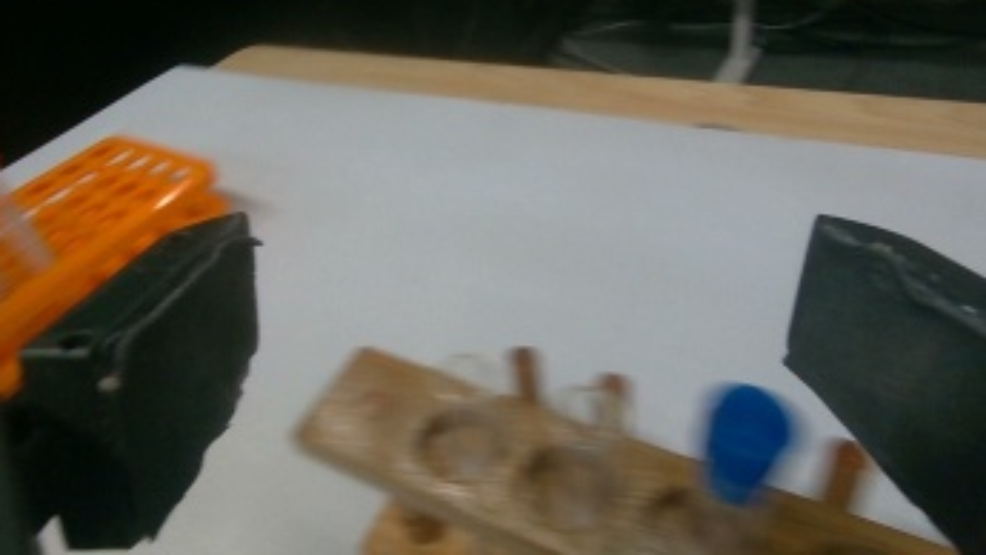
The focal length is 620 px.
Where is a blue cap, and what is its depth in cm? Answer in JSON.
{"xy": [747, 421], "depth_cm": 11.3}
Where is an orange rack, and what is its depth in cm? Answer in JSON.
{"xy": [124, 193], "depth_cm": 38.4}
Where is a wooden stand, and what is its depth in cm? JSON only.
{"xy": [378, 419], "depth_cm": 17.1}
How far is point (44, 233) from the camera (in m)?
0.355
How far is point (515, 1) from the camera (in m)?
1.709
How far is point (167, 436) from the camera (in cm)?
6.8
